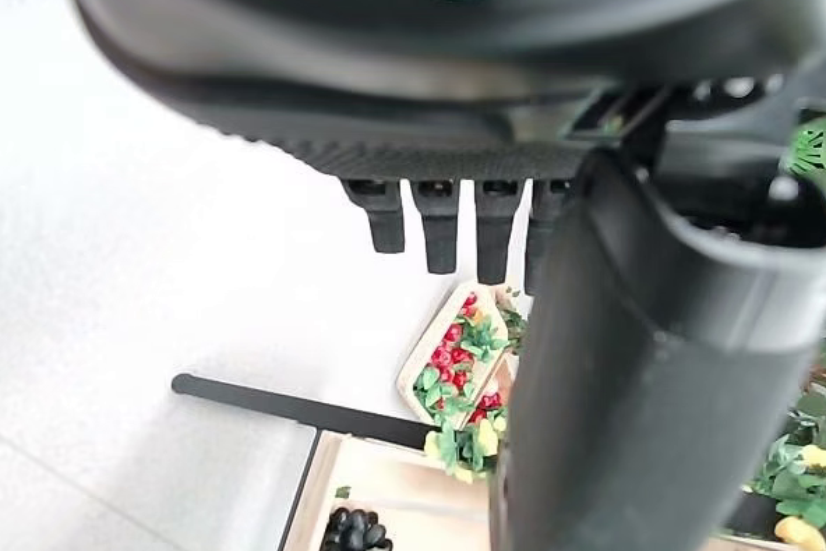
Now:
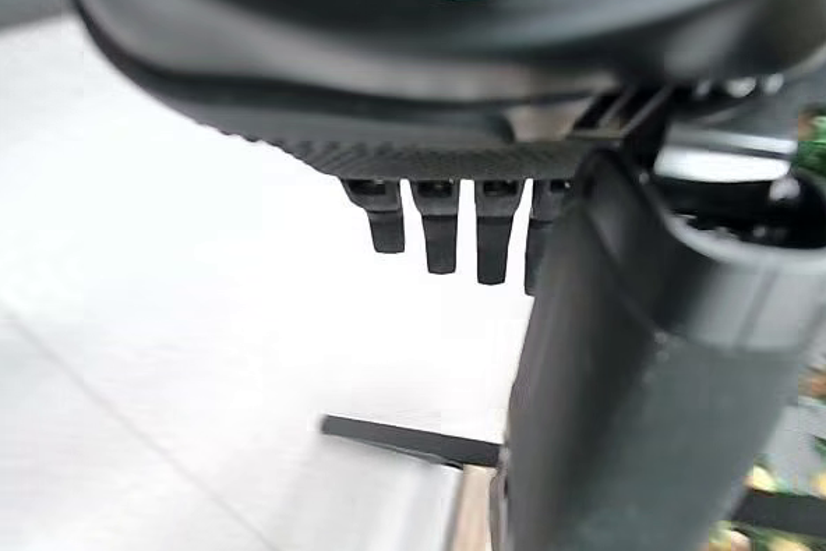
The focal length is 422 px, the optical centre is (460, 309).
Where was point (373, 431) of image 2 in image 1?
[227, 390]
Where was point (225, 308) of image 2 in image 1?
[39, 248]
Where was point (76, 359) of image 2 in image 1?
out of view
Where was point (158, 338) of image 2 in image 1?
out of view
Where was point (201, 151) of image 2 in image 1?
[6, 54]
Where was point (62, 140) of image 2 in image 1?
out of view
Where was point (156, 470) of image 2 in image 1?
out of view
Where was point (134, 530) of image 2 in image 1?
out of view
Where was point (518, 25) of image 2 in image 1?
on the gripper
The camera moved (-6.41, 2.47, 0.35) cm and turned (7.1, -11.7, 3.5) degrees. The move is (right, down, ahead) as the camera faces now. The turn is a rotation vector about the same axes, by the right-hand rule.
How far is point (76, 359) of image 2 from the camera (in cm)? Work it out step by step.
Match in image 1: out of view, so can't triangulate
Depth ≈ 47.3 cm
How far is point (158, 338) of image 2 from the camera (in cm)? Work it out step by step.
Match in image 1: out of view, so can't triangulate
Depth ≈ 53.6 cm
